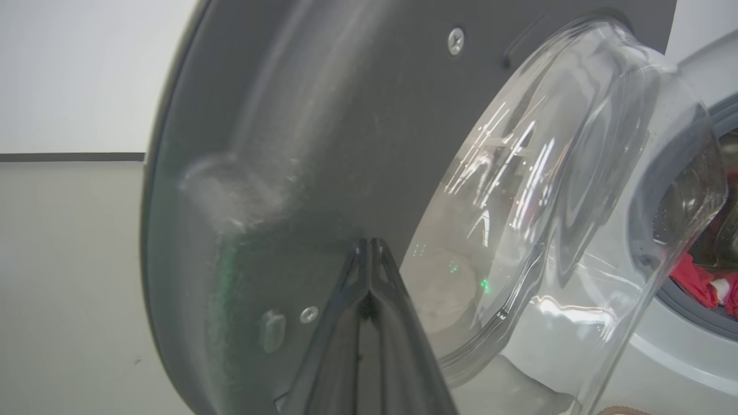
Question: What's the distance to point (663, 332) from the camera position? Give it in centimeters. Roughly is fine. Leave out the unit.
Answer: 39

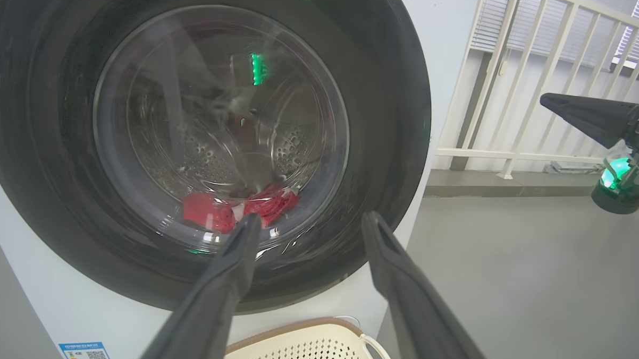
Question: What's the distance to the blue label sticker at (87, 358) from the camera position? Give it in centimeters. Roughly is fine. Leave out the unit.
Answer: 41

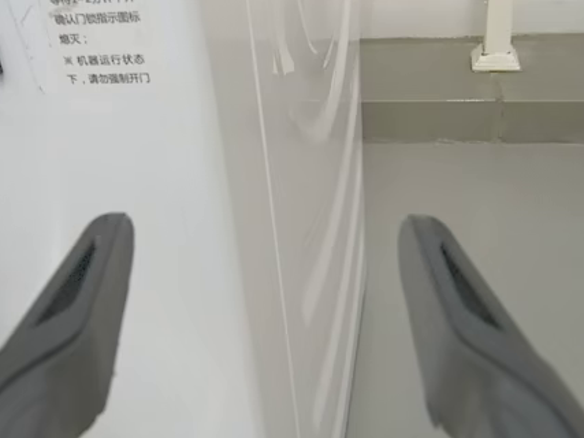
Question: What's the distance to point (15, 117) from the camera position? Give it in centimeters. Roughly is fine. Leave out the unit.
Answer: 25

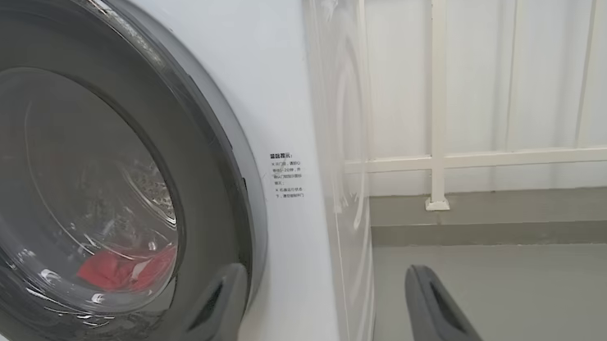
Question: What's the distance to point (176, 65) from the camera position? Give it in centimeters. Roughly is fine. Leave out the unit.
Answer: 36

